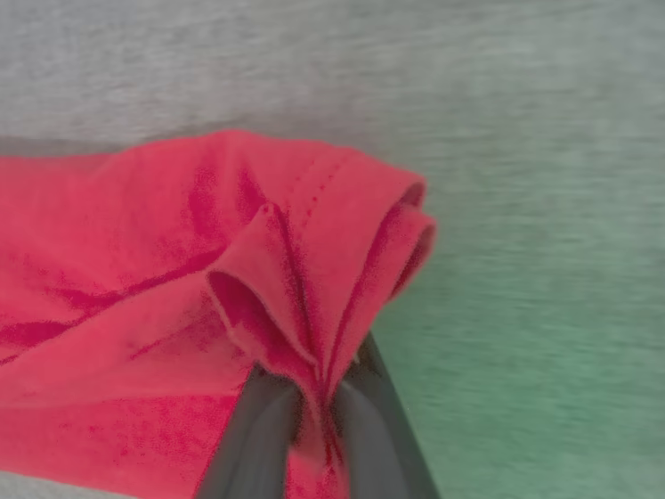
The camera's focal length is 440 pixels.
the spot at (x=578, y=340) distance from the spot at (x=579, y=28) (metres): 0.07
the spot at (x=85, y=238) / the garment at (x=94, y=304) distance (metres): 0.02
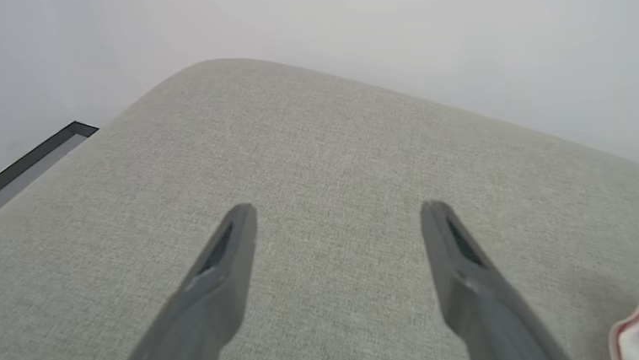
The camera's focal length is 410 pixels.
the spot at (x=127, y=222) distance from the spot at (x=303, y=61) (metres): 0.45
the spot at (x=332, y=8) / the spot at (x=76, y=202) distance (metres): 0.44
